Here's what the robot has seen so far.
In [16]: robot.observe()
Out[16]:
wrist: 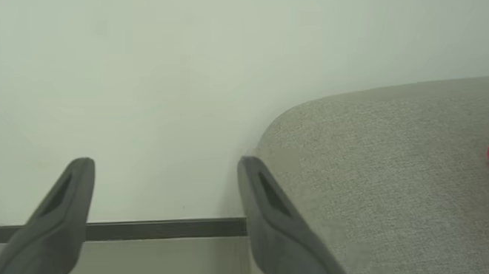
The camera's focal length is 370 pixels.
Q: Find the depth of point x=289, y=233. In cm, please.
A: 8.5
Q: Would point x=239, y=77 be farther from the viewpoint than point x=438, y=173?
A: yes
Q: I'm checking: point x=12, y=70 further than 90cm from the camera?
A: no
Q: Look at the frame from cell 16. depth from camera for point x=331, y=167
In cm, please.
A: 35.0
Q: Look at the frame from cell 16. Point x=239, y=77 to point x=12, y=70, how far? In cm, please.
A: 33.9
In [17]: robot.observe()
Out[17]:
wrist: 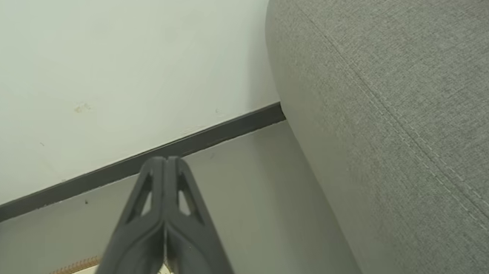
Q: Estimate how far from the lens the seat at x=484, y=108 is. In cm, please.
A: 23.6
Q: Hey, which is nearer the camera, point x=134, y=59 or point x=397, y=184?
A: point x=397, y=184
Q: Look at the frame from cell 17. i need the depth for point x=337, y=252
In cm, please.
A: 56.0
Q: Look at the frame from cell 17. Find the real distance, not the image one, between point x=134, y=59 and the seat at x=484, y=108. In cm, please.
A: 53.6
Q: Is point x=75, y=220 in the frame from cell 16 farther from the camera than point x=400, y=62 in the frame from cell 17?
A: no
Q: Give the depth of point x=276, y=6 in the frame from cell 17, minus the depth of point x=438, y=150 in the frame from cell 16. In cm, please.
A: 16.5
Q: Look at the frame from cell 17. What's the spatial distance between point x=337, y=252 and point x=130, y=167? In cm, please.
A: 46.8
